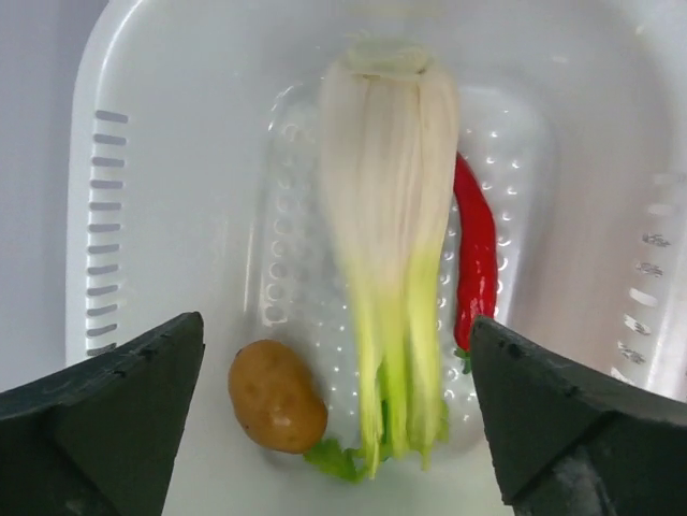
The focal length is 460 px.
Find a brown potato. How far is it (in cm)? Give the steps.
Pixel: (275, 397)
Edges: (252, 343), (298, 452)
Span in the image = √((298 - 252)² + (452 - 343)²) = 118 px
Actual span ≈ 8.9 cm
Depth = focal length × actual span / span in the image = 460 × 8.9 / 118 = 34.7 cm
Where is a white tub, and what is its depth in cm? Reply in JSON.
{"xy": [87, 215], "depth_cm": 24.1}
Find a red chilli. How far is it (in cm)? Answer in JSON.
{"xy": [474, 247], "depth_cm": 31.2}
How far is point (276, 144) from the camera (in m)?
0.352
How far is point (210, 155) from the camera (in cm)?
30.6
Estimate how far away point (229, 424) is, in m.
0.354
